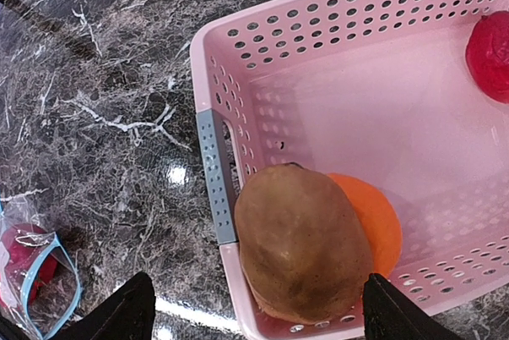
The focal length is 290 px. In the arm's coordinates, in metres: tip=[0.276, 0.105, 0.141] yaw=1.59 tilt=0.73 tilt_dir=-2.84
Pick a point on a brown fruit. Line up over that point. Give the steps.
Brown fruit: at (305, 239)
Going straight down, the gripper lands at: (273, 278)
Gap right in the picture ≈ 0.014 m
Gap up in the picture ≈ 0.018 m
Picture right, in the arm's axes = (cos(yaw), sin(yaw)) = (cos(1.59), sin(1.59)) = (-0.019, 1.000)
Picture up, in the arm's axes = (-sin(yaw), cos(yaw)) = (-1.000, -0.019)
Move = gap right × picture right + gap up × picture up = 0.014 × (-0.019, 1.000) + 0.018 × (-1.000, -0.019) = (-0.018, 0.014) m
Goal = tip + move = (0.276, 0.105) + (-0.018, 0.014) = (0.258, 0.119) m
Length of the move = √((-0.018)² + 0.014²) = 0.023 m
Lined up before the move (within 0.02 m)? 0.023 ≥ 0.02, so no
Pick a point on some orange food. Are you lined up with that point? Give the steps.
Orange food: at (379, 220)
Going straight down, the gripper lands at: (273, 278)
Gap right in the picture ≈ 0.053 m
Gap up in the picture ≈ 0.023 m
Picture right, in the arm's axes = (cos(yaw), sin(yaw)) = (cos(1.59), sin(1.59)) = (-0.019, 1.000)
Picture up, in the arm's axes = (-sin(yaw), cos(yaw)) = (-1.000, -0.019)
Move = gap right × picture right + gap up × picture up = 0.053 × (-0.019, 1.000) + 0.023 × (-1.000, -0.019) = (-0.024, 0.053) m
Goal = tip + move = (0.276, 0.105) + (-0.024, 0.053) = (0.252, 0.158) m
Length of the move = √((-0.024)² + 0.053²) = 0.058 m
Lined up (within 0.02 m)? 0.058 ≥ 0.02, so no
